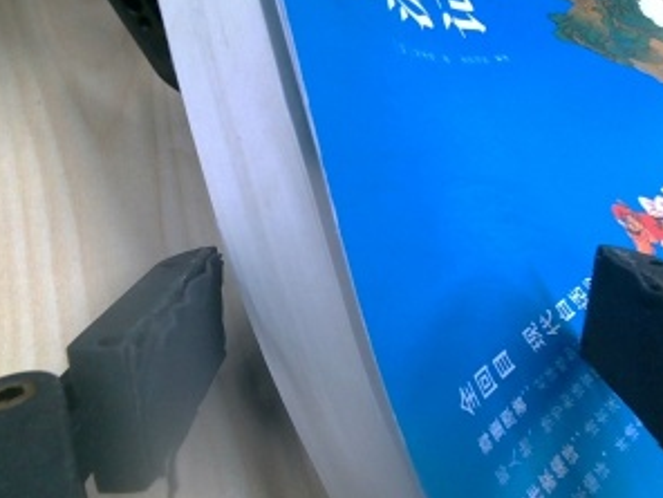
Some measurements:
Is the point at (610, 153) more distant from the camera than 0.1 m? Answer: yes
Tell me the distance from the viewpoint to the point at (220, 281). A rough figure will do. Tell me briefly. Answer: That's 0.09 m.
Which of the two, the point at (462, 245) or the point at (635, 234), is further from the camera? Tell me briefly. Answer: The point at (635, 234), by depth.
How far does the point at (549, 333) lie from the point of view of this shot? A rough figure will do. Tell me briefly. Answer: 0.09 m, roughly.
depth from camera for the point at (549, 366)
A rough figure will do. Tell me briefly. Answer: Maybe 0.09 m.
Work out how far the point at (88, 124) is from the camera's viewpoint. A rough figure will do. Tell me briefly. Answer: Close to 0.14 m.
